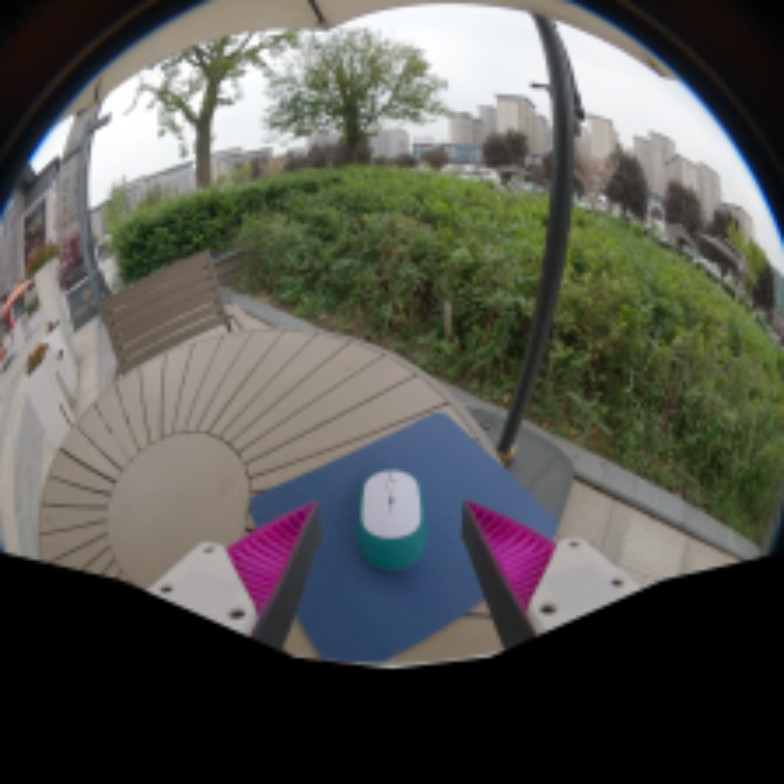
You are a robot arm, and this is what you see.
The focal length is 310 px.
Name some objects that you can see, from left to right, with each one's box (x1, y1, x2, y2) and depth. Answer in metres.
1. brown slatted chair: [102, 252, 238, 374], 0.832 m
2. blue mouse pad: [248, 413, 556, 662], 0.204 m
3. white and teal mouse: [357, 469, 427, 570], 0.226 m

